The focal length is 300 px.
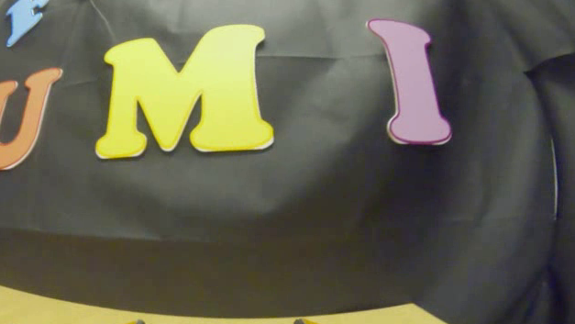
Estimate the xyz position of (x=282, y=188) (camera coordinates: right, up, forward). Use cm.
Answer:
(-0.7, -5.2, 51.0)

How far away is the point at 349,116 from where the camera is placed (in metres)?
0.535

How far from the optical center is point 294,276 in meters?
0.492

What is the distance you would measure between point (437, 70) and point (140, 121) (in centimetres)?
63.7

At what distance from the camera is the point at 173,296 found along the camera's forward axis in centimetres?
46.4

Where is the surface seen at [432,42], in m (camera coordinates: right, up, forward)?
(0.350, 0.317, 0.570)

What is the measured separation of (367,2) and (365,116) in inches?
15.09

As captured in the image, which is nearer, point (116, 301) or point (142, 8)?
point (116, 301)

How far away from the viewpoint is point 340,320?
0.450 meters

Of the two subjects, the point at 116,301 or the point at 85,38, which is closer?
the point at 116,301

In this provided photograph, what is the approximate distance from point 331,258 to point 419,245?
18.2 centimetres

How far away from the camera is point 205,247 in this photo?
0.483 meters

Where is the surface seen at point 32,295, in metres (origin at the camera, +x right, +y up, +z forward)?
(-0.543, -0.319, 0.393)

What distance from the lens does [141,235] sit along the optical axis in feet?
1.551

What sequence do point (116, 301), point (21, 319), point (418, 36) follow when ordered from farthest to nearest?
point (418, 36) > point (116, 301) > point (21, 319)

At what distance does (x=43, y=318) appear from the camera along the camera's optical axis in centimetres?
31.5

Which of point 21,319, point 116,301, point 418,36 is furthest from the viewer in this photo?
point 418,36

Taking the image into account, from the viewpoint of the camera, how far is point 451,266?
50.7 centimetres

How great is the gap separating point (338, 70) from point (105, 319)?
0.699m

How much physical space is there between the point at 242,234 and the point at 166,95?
0.344 metres

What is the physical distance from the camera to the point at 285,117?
539 millimetres

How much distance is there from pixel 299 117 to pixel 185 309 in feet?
1.514
